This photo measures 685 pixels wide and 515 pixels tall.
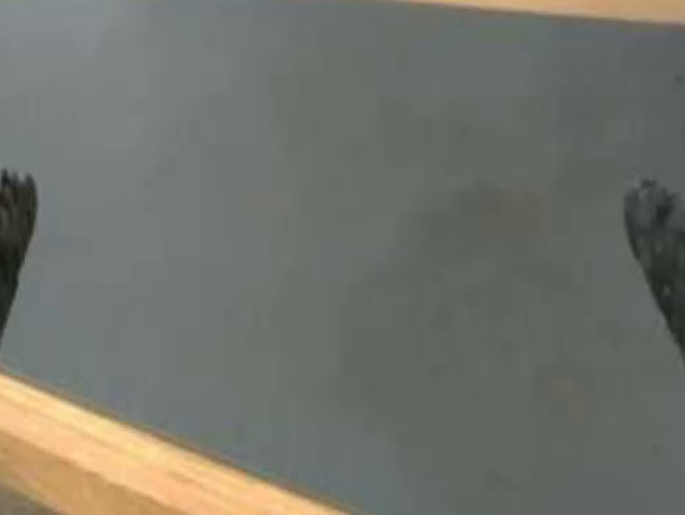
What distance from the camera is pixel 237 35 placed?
508 mm

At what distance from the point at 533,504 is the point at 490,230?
0.118m

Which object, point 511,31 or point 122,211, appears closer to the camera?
point 122,211

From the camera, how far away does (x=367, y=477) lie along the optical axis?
0.218 meters

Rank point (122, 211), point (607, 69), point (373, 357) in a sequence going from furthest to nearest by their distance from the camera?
point (607, 69) > point (122, 211) > point (373, 357)

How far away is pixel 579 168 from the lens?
1.141 feet

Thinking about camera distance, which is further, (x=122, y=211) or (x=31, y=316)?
(x=122, y=211)

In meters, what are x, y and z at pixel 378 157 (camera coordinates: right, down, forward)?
(0.017, -0.038, 0.363)

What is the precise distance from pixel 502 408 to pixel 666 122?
202mm

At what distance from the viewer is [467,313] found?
0.271 m

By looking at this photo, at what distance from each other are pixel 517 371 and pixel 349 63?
0.250 m

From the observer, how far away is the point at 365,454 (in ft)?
0.735

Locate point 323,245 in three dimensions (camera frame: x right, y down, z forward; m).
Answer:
(-0.009, -0.004, 0.308)

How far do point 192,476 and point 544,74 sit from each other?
0.972 ft

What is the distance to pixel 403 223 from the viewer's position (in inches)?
12.47

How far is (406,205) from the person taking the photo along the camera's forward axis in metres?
0.327

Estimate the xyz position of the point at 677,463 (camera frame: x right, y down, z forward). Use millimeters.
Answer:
(96, 44, 218)

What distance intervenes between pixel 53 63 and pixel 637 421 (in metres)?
0.416

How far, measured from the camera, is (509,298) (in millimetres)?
277

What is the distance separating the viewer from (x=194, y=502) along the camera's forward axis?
217 millimetres

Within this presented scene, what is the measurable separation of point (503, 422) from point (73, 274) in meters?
0.182

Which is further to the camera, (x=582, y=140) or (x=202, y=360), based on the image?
(x=582, y=140)

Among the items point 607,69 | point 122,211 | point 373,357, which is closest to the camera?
point 373,357
